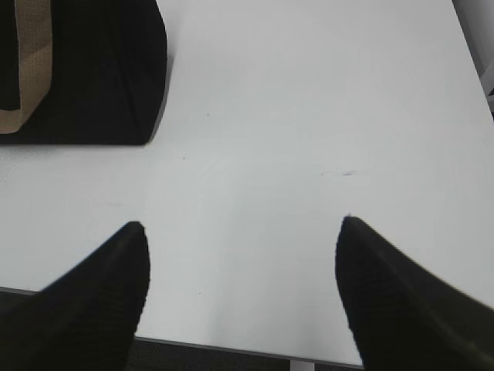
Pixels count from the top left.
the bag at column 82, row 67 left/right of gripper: Left.
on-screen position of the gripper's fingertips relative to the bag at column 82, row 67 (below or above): Below.
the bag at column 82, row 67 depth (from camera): 35.0 cm.
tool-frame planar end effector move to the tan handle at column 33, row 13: 16.7 cm to the left / 6.2 cm up.
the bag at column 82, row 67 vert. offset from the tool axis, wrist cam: 1.5 cm up.
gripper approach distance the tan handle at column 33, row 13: 24.0 cm.
